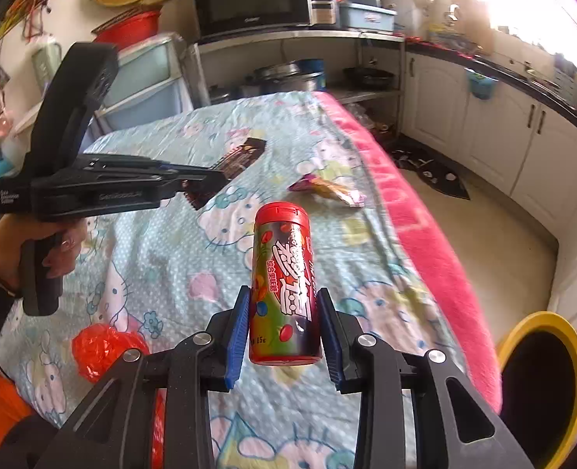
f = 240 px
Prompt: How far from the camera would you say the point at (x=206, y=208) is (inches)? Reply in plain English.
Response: The picture puts the point at (x=206, y=208) at a depth of 11.2 in.

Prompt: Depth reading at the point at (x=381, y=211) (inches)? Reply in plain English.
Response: From the viewpoint of this photo, the point at (x=381, y=211) is 9.7 in away.

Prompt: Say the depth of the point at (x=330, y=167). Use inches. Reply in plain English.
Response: The point at (x=330, y=167) has a depth from the camera of 12.2 in.

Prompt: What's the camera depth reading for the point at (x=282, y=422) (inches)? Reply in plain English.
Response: The picture puts the point at (x=282, y=422) at a depth of 4.9 in.

